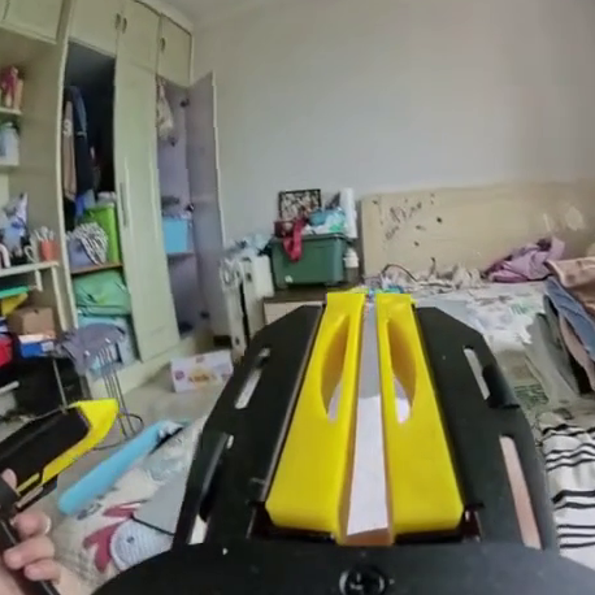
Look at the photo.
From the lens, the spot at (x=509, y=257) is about 243.4cm away.
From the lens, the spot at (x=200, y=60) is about 340.6cm away.
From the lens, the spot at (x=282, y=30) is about 303.5cm away.
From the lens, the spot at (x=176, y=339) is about 339.8cm away.
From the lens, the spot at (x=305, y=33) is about 295.7cm away.
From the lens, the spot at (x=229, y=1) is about 307.1cm away.
